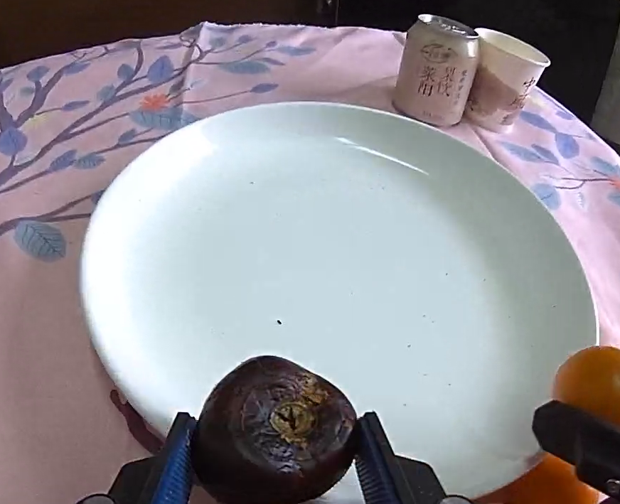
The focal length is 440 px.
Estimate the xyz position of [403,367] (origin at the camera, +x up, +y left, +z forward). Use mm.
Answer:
(-50, -42, 188)

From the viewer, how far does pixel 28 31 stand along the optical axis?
79.6cm

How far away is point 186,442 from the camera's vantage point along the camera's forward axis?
10.0 cm

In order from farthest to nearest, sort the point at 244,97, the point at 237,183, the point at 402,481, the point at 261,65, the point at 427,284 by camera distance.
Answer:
1. the point at 261,65
2. the point at 244,97
3. the point at 237,183
4. the point at 427,284
5. the point at 402,481

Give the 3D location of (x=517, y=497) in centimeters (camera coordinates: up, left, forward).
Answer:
(-9.3, -8.5, 14.0)

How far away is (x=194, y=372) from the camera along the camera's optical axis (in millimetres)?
172

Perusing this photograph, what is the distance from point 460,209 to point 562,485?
17.9cm

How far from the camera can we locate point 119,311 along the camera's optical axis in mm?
166

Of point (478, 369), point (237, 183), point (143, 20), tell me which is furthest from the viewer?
point (143, 20)

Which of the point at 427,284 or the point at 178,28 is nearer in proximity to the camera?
the point at 427,284

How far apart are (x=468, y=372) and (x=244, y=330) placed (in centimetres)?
10.6

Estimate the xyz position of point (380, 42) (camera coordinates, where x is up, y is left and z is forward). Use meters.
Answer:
(0.264, -0.090, 0.499)

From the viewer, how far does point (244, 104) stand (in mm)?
348

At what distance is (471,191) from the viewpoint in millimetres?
272

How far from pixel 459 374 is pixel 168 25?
1.036 m

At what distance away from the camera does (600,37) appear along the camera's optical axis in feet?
3.476

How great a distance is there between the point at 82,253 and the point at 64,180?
0.124m

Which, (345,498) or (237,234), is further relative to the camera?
(237,234)

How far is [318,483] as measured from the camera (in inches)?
3.95

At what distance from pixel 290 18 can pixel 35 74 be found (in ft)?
2.543

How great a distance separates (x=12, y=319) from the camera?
18.2cm

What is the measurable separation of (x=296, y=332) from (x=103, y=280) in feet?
0.289

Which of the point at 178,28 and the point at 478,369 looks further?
the point at 178,28
